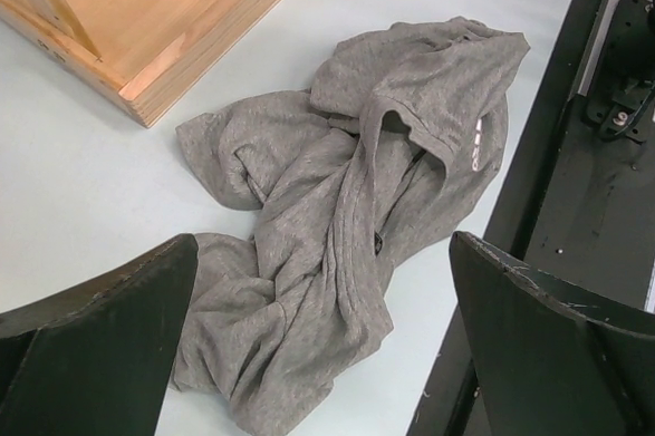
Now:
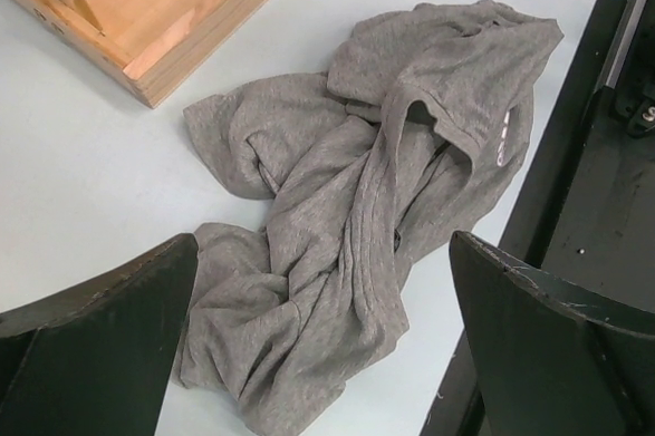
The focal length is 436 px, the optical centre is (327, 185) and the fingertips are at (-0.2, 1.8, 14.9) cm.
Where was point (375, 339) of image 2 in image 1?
[359, 338]
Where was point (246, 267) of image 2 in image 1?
[235, 272]
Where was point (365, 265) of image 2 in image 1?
[348, 268]
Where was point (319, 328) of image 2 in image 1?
[305, 327]
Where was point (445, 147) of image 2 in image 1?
[422, 155]
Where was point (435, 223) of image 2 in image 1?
[415, 227]
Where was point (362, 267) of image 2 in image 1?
[344, 269]
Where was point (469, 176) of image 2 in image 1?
[444, 181]
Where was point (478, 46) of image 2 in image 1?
[447, 59]
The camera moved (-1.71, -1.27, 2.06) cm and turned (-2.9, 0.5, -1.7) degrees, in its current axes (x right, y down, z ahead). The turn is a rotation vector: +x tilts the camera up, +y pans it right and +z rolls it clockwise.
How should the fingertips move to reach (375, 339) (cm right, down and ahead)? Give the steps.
Same point in image 1: (359, 338)
Lens distortion: small
Without the rotation = (359, 338) rotated by (2.9, -0.5, 1.7) degrees = (351, 314)
Disparity in y = 314 − 339 = -25 px
Pixels from centre = 314 − 185 = 129 px
Depth = (focal length × move down − pixels from centre × move ahead) ÷ disparity = (436 × (-1.27) − 129 × 2.06) ÷ (-25) = (-553.72 − 265.74) ÷ (-25) = -819.46 ÷ (-25) = 32.8 cm
Right of the camera = (x − centre x) × depth ÷ focal length = (375 − 327) × 32.8 ÷ 436 = 3.6 cm
Down from the camera = (y − centre y) × depth ÷ focal length = (339 − 185) × 32.8 ÷ 436 = 11.6 cm
Offset = (right, down, depth) − fingertips = (3.6, 11.6, 32.8) − (-0.2, 1.8, 14.9) = (3.8, 9.8, 17.9) cm
Between the fingers? no
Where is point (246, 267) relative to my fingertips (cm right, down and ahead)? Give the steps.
Same point in image 1: (235, 272)
Lens distortion: small
Without the rotation = (235, 272) rotated by (2.9, -0.5, 1.7) degrees = (230, 247)
Disparity in y = 247 − 267 = -20 px
Pixels from centre = 247 − 185 = 62 px
Depth = (focal length × move down − pixels from centre × move ahead) ÷ disparity = (436 × (-1.27) − 62 × 2.06) ÷ (-20) = (-553.72 − 127.72) ÷ (-20) = -681.44 ÷ (-20) = 34.1 cm
Right of the camera = (x − centre x) × depth ÷ focal length = (246 − 327) × 34.1 ÷ 436 = -6.3 cm
Down from the camera = (y − centre y) × depth ÷ focal length = (267 − 185) × 34.1 ÷ 436 = 6.4 cm
Offset = (right, down, depth) − fingertips = (-6.3, 6.4, 34.1) − (-0.2, 1.8, 14.9) = (-6.1, 4.6, 19.2) cm
Between the fingers? no
